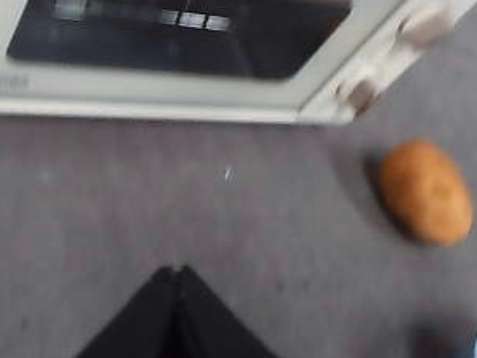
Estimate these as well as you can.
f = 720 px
Input: To grasp the potato at (x=425, y=193), what opening width is needed, in cm?
Output: 9.0 cm
Input: Depth estimate for the potato at (x=425, y=193), please. Use cm.
Output: 58.7 cm
